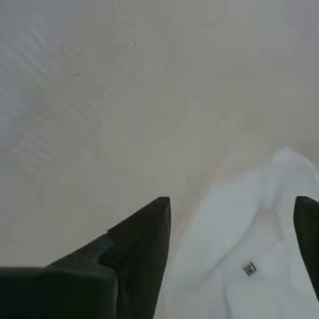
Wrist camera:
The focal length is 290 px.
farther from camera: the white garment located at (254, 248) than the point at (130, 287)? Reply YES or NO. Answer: YES
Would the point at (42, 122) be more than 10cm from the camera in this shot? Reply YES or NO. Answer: YES
